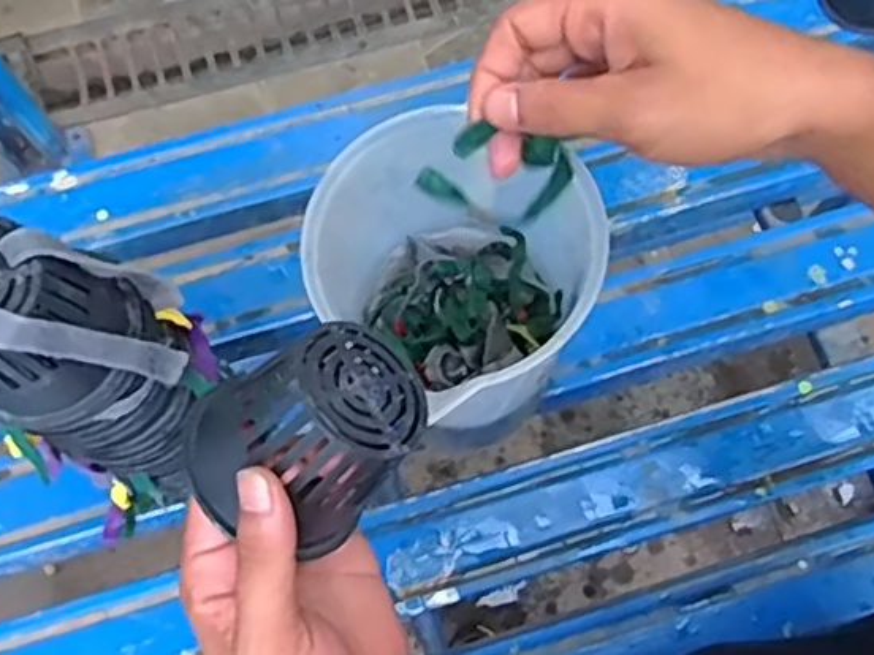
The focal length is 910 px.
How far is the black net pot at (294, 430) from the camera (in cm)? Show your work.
Endpoints: (381, 338), (225, 531)
Actual span ≈ 9.5 cm
Span in the image = sqrt((381 - 225)^2 + (531 - 338)^2) = 248 px
Distance from the camera = focal length * actual span / span in the image = 910 * 9.5 / 248 = 34.9 cm
